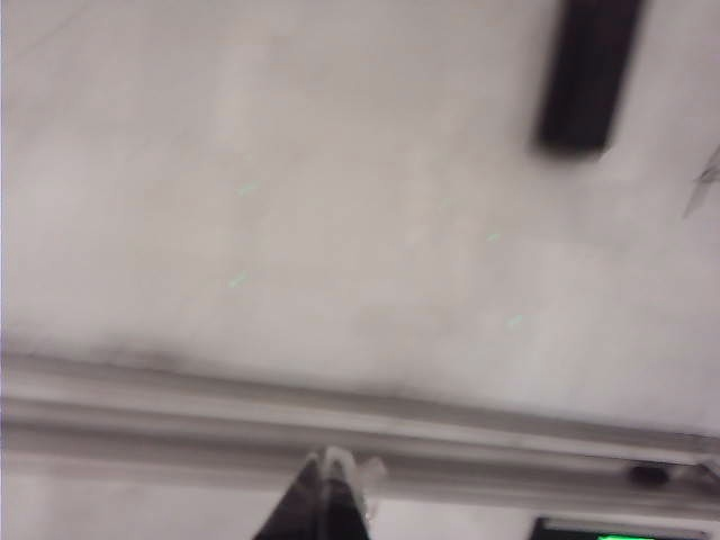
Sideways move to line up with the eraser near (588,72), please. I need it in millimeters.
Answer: From here, 166 millimeters to the right.
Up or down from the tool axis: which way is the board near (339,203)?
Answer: In the tool frame, pointing straight at the board near (339,203) requires the gripper to move down.
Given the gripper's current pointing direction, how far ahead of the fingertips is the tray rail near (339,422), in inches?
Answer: About 10 inches, forward only.
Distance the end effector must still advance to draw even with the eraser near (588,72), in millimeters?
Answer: Around 335 millimeters forward.
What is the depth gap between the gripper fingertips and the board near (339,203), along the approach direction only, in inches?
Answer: 11 inches ahead.
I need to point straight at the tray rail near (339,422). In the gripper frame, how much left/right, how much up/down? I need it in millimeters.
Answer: Shift 20 millimeters to the left and 251 millimeters down.
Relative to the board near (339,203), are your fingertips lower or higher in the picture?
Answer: In the picture, the fingertips appear lower than the board near (339,203).
